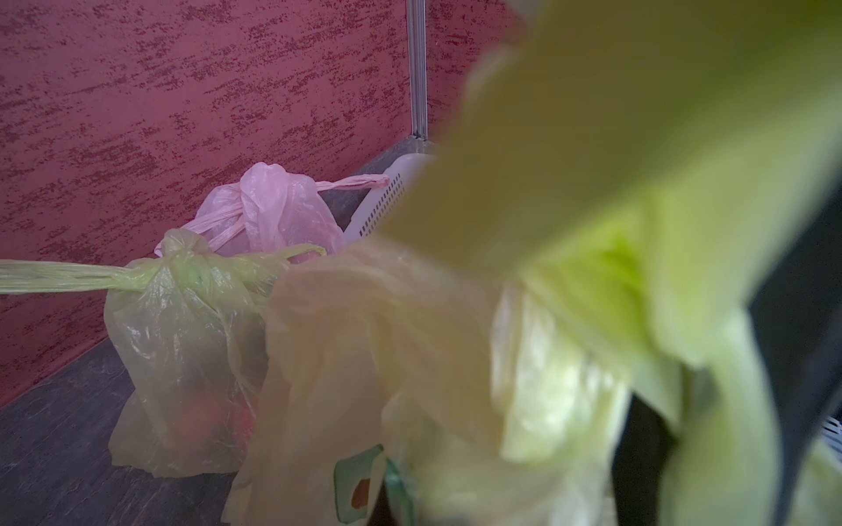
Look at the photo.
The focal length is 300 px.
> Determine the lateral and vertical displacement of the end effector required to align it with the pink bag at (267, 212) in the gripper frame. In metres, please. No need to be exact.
0.19 metres left, 0.03 metres down
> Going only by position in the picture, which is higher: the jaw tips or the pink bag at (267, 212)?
the pink bag at (267, 212)
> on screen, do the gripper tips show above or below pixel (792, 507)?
above
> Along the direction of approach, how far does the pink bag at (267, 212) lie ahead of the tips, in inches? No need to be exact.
11 inches
